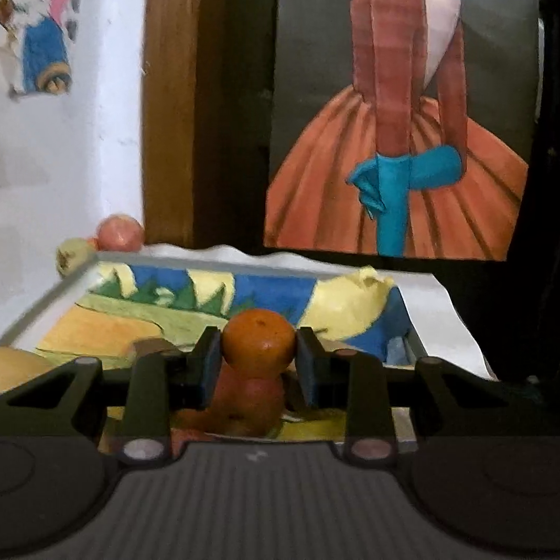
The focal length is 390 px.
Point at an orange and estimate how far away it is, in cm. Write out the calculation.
Position in the image: (258, 341)
Opposite edges: (258, 309), (258, 377)
Span in the image = 377 - 309 = 68 px
Real span ~ 2.6 cm
Distance from the camera = focal length * real span / span in the image = 390 * 2.6 / 68 = 14.9 cm
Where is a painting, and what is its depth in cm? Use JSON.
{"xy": [416, 45], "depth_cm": 65.0}
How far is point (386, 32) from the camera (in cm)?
64.6
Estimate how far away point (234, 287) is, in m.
0.445
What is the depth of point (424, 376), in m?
0.087
